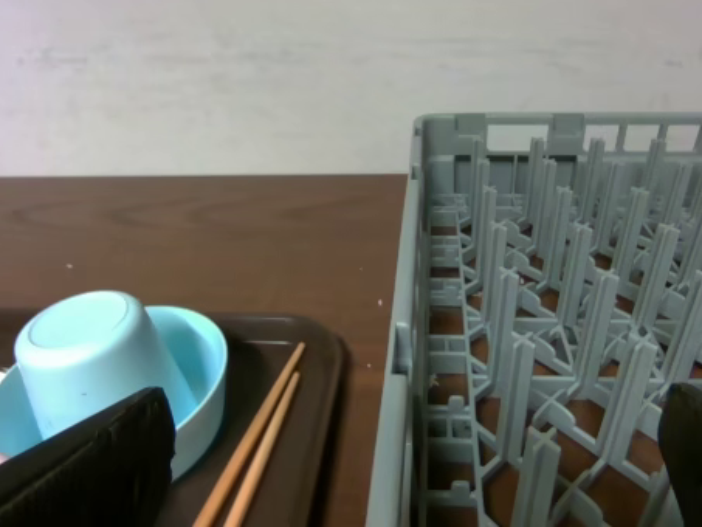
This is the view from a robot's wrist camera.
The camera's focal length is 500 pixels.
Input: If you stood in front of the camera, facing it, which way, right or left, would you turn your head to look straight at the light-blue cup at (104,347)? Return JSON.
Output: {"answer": "right"}
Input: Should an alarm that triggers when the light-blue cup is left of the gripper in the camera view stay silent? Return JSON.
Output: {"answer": "no"}
